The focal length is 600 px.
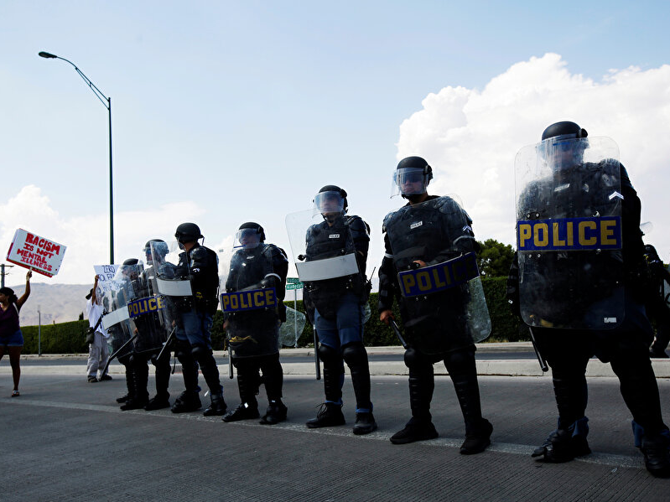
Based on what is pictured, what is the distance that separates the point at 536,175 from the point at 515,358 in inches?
371

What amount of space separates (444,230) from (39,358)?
26.8 meters

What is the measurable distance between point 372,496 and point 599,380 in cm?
501

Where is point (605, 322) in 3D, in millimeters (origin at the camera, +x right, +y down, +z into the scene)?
(1427, 377, 3188)

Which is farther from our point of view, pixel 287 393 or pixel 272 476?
pixel 287 393

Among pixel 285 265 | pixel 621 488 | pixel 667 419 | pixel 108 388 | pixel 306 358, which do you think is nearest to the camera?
pixel 621 488

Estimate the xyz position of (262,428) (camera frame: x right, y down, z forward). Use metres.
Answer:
(-0.64, 1.56, 5.21)

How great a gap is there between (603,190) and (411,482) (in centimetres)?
191

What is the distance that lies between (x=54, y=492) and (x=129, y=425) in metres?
2.35

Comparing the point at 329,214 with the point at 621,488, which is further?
the point at 329,214

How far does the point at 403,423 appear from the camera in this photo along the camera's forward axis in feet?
16.5

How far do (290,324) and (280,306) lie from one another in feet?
4.43

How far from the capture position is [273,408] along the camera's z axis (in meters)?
5.44

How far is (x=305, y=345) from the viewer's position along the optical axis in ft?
70.3

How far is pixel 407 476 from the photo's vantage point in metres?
3.38

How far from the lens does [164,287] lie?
21.2 feet

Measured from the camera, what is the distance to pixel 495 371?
8.29 meters

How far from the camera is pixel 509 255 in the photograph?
31568mm

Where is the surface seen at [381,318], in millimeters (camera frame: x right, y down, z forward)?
(336, 487, 4282)

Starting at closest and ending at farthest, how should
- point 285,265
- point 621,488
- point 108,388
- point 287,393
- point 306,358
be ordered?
point 621,488 < point 285,265 < point 287,393 < point 108,388 < point 306,358

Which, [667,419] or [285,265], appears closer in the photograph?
[667,419]

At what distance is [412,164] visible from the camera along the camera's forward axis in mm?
4259

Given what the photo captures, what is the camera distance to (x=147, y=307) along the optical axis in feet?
23.0
